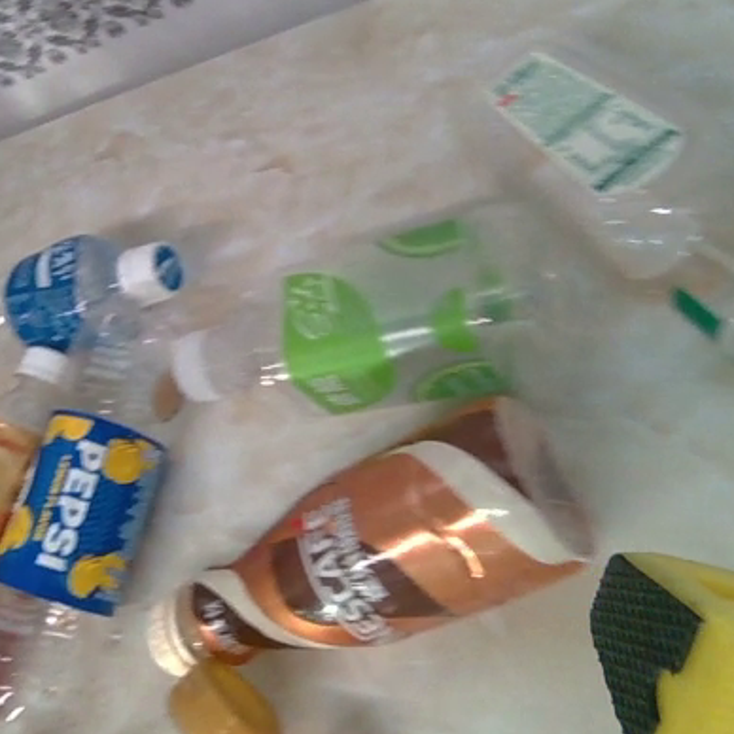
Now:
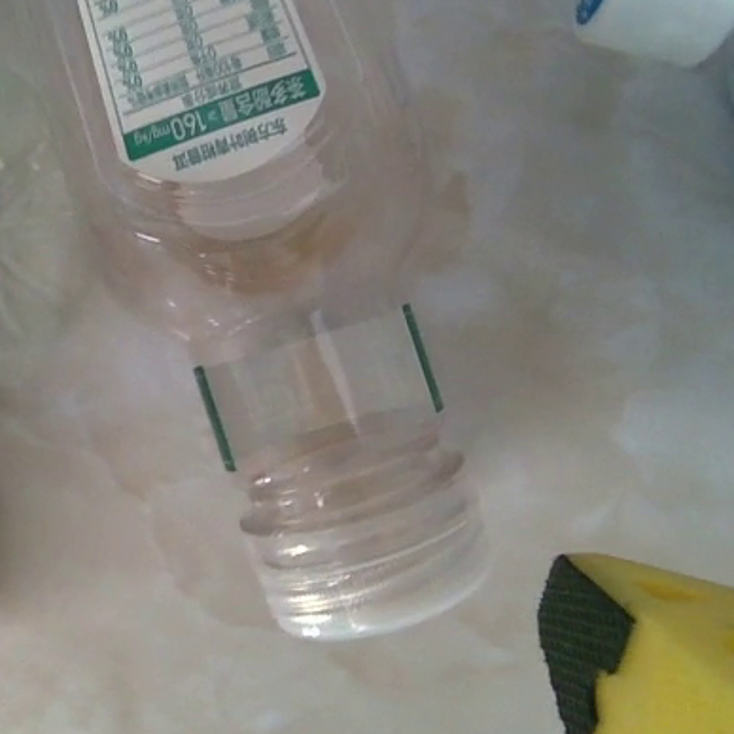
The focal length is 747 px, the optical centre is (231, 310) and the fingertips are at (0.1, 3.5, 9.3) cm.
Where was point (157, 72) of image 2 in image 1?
[596, 157]
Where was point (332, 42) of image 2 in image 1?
[676, 116]
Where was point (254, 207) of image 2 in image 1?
[673, 183]
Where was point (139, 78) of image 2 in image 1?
[589, 164]
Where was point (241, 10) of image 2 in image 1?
[626, 123]
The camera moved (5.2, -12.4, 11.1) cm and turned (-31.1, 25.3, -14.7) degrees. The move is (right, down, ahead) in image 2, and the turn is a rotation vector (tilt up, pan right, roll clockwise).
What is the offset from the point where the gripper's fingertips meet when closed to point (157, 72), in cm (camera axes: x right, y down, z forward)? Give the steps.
Same point in image 1: (596, 157)
Lens distortion: small
Corrected for the turn = (596, 157) rotated by (31.1, -25.3, 14.7) degrees = (366, -234)
Parallax in y = -234 - 72 = -306 px
Pixels from centre = -234 - 310 = -544 px
Depth = (focal length * move down - pixels from centre * move ahead) / parallax = (747 * (-12.4) - (-544) * 11.1) / (-306) = (-9262.8 - (-6038.4)) / (-306) = -3224.4 / (-306) = 10.5 cm
Right of the camera = (x - centre x) * depth / focal length = (157 - 231) * 10.5 / 747 = -1.0 cm
Down from the camera = (y - centre y) * depth / focal length = (72 - 310) * 10.5 / 747 = -3.3 cm
From the fingertips = (right, down, depth) - fingertips = (-1.0, -3.3, 10.5) - (0.1, 3.5, 9.3) = (-1.1, -6.8, 1.2) cm
Is that point where the fingertips would close? no
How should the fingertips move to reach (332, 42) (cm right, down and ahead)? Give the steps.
Same point in image 1: (676, 116)
Lens distortion: small
Corrected for the turn = (676, 116) rotated by (31.1, -25.3, 14.7) degrees = (453, -245)
Parallax in y = -245 - 42 = -287 px
Pixels from centre = -245 - 310 = -555 px
Depth = (focal length * move down - pixels from centre * move ahead) / parallax = (747 * (-12.4) - (-555) * 11.1) / (-287) = (-9262.8 - (-6160.5)) / (-287) = -3102.3 / (-287) = 10.8 cm
Right of the camera = (x - centre x) * depth / focal length = (332 - 231) * 10.8 / 747 = 1.5 cm
Down from the camera = (y - centre y) * depth / focal length = (42 - 310) * 10.8 / 747 = -3.9 cm
From the fingertips = (right, down, depth) - fingertips = (1.5, -3.9, 10.8) - (0.1, 3.5, 9.3) = (1.4, -7.4, 1.5) cm
Is that point where the fingertips would close? no
